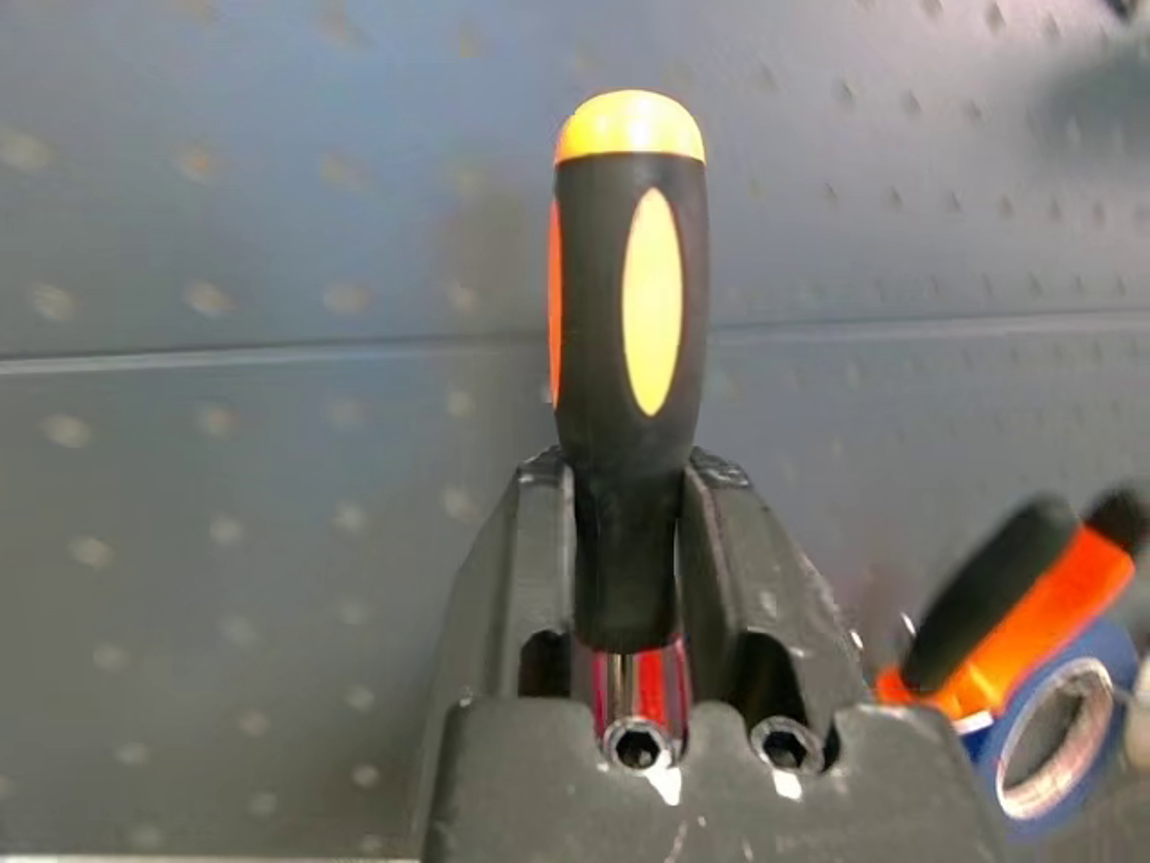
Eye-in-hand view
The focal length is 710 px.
Q: 0.05 m: is the screwdriver at (629, 292) wider than that? Write 1 for yes and 0 for no.
A: 0
Q: Quick question, how long is the screwdriver at (629, 292)?
A: roughly 0.09 m
Q: Distance of the screwdriver at (629, 292) from the lens?
A: roughly 0.10 m
